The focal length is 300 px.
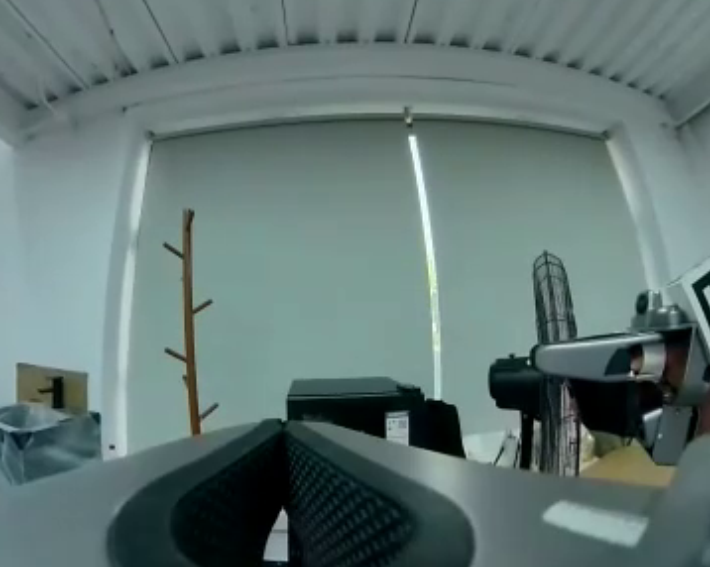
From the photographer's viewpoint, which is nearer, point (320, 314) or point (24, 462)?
point (24, 462)

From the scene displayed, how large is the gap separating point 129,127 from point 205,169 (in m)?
0.590

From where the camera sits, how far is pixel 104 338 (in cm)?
115.7

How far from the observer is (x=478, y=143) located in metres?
1.880

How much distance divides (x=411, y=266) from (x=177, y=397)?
1.445 meters

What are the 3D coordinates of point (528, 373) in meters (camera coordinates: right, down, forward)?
(0.523, 0.262, 0.855)

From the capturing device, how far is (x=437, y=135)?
1.846m

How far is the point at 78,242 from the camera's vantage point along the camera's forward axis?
1205 millimetres

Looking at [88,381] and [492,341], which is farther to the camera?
[492,341]

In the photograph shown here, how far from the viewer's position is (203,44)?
1.337 meters

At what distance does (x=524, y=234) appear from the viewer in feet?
5.897

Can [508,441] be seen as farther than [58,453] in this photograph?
Yes

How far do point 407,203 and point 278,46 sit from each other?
124.2cm

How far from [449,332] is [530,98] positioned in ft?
5.481

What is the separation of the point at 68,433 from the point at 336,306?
4.694ft

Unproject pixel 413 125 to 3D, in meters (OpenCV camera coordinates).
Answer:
(0.409, -1.004, 1.836)

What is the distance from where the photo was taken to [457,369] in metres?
1.608

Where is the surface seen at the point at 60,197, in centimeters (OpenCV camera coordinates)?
(-177.2, -55.1, 123.0)

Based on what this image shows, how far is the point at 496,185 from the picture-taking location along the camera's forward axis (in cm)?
183.5

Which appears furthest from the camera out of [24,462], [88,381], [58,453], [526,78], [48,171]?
[526,78]

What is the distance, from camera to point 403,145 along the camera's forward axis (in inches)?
70.57

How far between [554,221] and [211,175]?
2.177 meters

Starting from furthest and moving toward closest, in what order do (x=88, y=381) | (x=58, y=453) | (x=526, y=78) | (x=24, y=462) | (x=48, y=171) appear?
(x=526, y=78) > (x=48, y=171) > (x=88, y=381) > (x=58, y=453) > (x=24, y=462)
